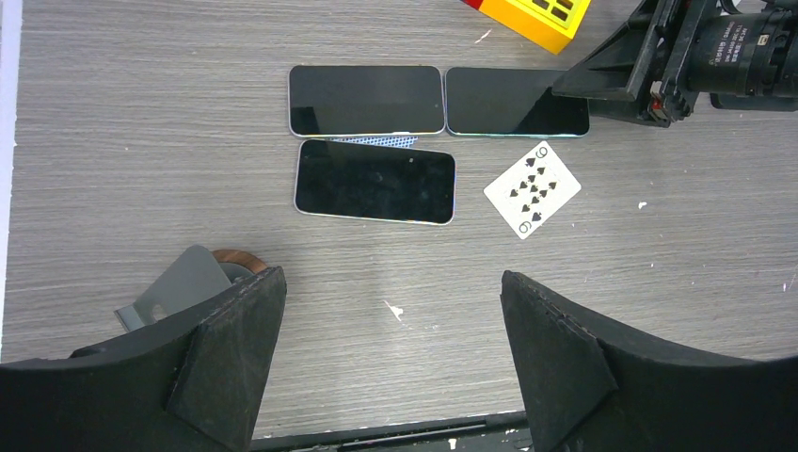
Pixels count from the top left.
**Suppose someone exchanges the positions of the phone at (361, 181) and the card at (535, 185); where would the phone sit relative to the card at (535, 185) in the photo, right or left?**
Right

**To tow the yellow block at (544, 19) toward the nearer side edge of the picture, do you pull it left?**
No

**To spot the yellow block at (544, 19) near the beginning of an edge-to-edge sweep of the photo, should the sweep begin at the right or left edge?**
Right

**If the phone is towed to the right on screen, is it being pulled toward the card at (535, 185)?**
Yes

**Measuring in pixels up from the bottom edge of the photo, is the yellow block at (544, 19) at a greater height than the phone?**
Yes

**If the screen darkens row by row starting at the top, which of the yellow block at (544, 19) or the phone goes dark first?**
The yellow block

